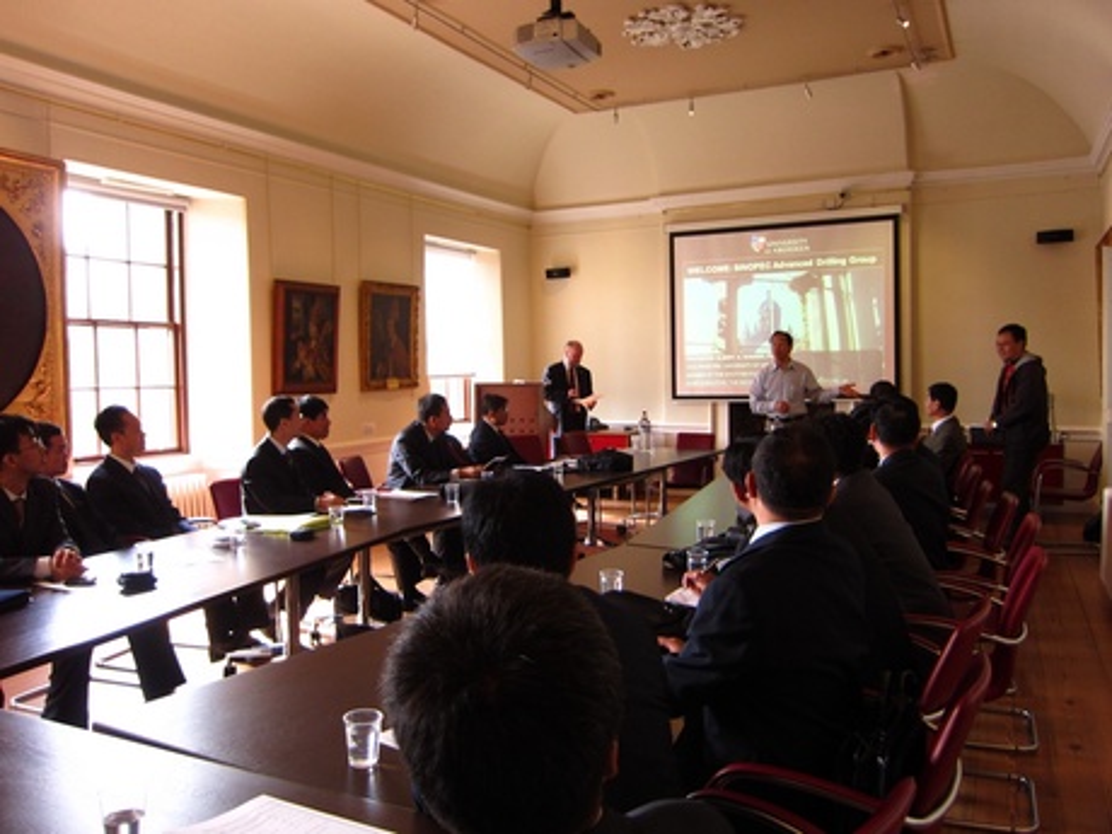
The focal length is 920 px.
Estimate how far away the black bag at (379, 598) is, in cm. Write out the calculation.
Edges: (336, 592), (402, 606)
Physical size ≈ 38.6 cm
Size in the image = √((402 - 336)² + (606 - 592)²) = 67 px
Distance from the camera = focal length · physical size / size in the image = 920 · 38.6 / 67 = 530.0 cm
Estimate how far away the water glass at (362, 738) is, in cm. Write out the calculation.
Edges: (362, 708), (362, 769)
Physical size ≈ 11.6 cm
Size in the image = 769 - 708 = 61 px
Distance from the camera = focal length · physical size / size in the image = 920 · 11.6 / 61 = 175.0 cm
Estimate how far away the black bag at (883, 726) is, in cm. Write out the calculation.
Edges: (910, 671), (873, 796)
Physical size ≈ 26.2 cm
Size in the image = √((910 - 873)² + (796 - 671)²) = 130 px
Distance from the camera = focal length · physical size / size in the image = 920 · 26.2 / 130 = 185.4 cm
